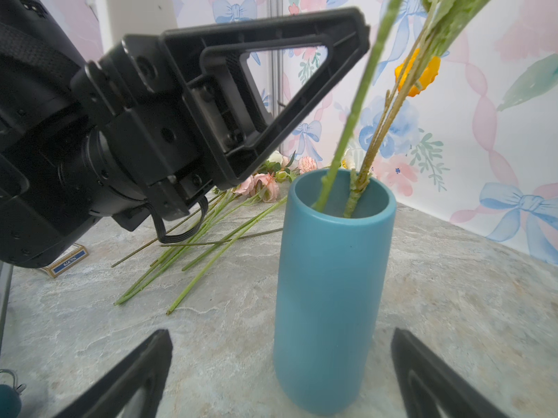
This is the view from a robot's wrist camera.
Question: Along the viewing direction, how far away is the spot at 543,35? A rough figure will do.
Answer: 35 cm

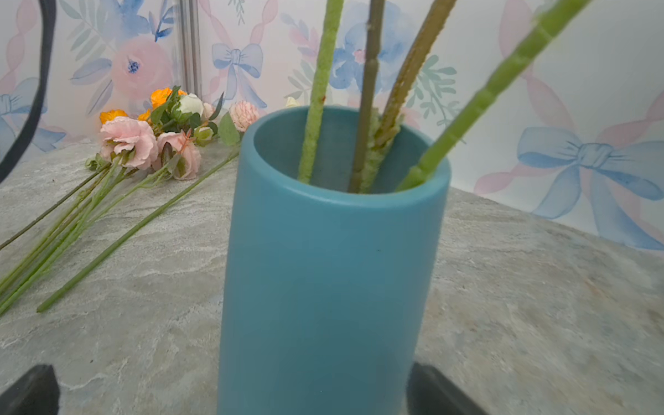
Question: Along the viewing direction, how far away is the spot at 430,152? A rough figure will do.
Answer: 12 cm

